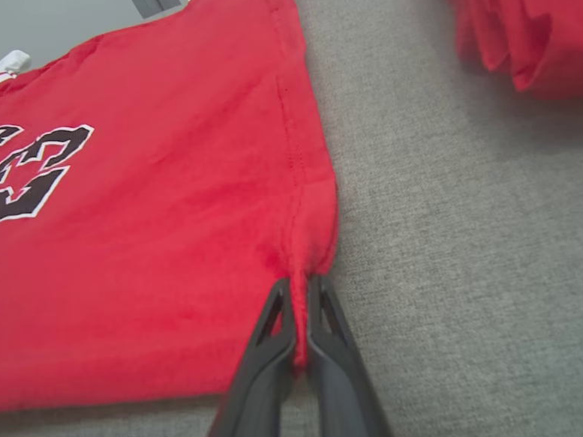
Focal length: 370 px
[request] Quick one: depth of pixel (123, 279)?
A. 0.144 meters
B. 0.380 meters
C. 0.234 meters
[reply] A
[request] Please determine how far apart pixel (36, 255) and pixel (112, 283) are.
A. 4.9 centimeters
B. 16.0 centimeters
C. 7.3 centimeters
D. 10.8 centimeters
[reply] A
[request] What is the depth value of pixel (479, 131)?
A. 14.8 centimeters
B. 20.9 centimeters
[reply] A
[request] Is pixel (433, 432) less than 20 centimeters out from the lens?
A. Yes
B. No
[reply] A
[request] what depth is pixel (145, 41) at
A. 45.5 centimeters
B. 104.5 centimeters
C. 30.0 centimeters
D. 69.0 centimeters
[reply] C
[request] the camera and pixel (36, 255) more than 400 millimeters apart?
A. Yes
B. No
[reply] B
